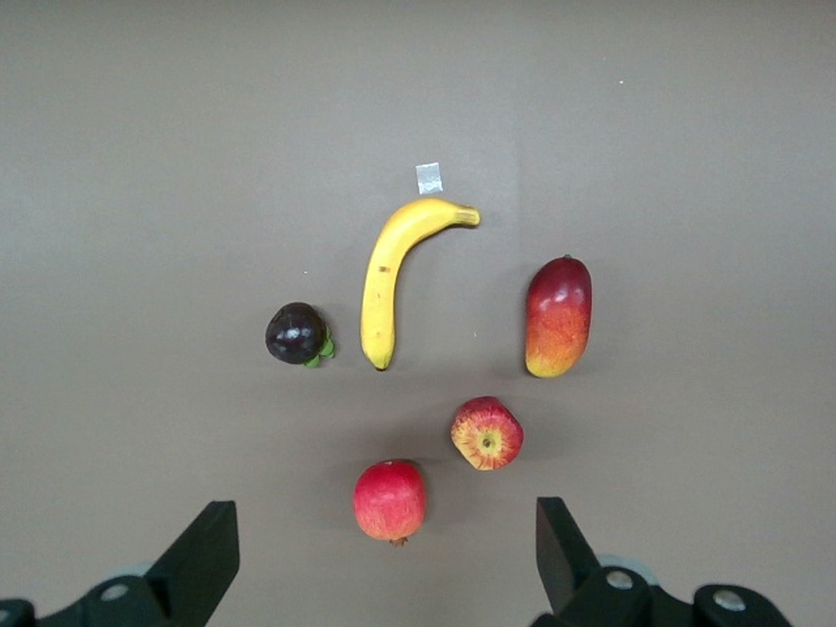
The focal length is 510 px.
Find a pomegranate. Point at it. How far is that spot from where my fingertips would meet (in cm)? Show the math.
Where the fingertips would meet: pixel (390, 510), depth ≈ 16.4 cm
Pomegranate: pixel (389, 495), depth ≈ 49.9 cm
Ahead = object depth - fingertip depth = 49.9 - 16.4 = 33.5 cm
Right of the fingertips ≈ -2.1 cm
Down from the fingertips ≈ 11.2 cm
Straight-line distance = √(ahead² + right² + down²) = √(33.5² + (-2.1)² + 11.2²) = 35.4 cm
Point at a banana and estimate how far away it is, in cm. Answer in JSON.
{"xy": [425, 216], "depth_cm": 49.3}
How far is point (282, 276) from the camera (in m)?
0.540
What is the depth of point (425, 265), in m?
0.533
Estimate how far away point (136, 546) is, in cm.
58.6
